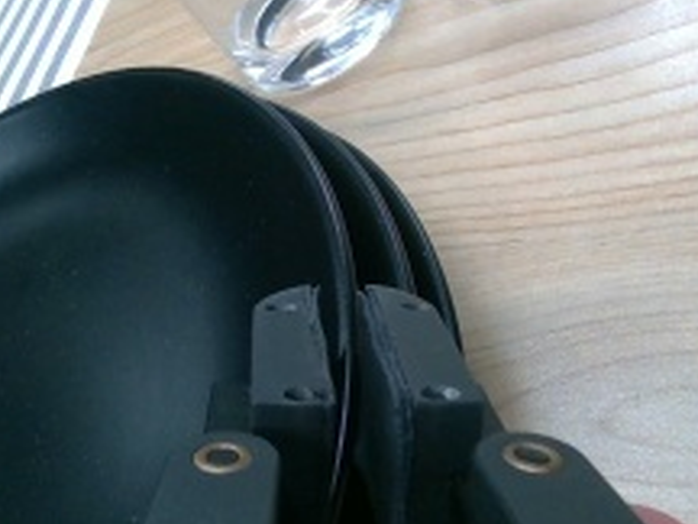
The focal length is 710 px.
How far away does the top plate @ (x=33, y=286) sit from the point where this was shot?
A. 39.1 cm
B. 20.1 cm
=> B
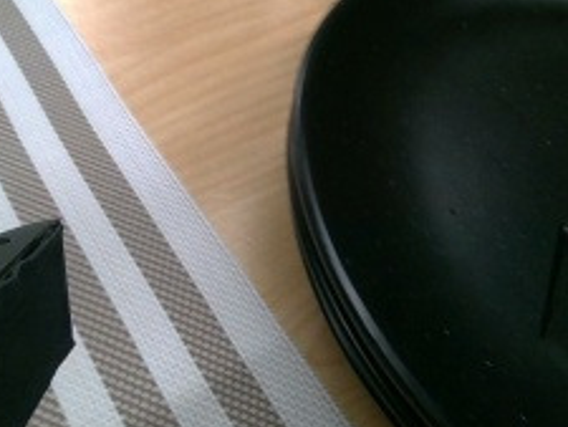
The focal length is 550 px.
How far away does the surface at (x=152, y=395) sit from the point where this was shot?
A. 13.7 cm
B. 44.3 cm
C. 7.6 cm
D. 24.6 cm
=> A
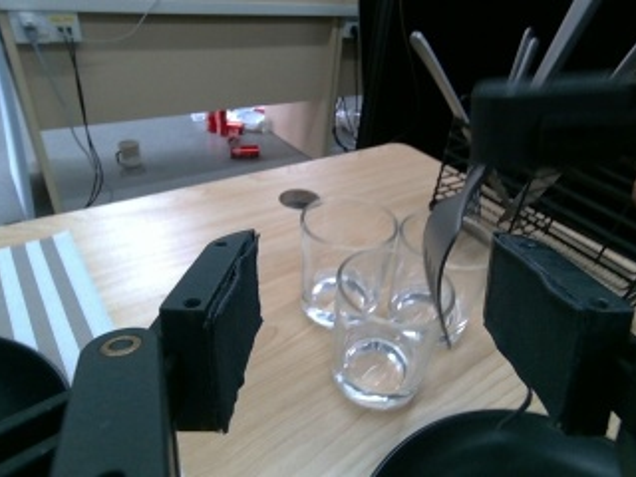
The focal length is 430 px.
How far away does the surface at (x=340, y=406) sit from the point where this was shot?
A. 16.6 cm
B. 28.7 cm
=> B
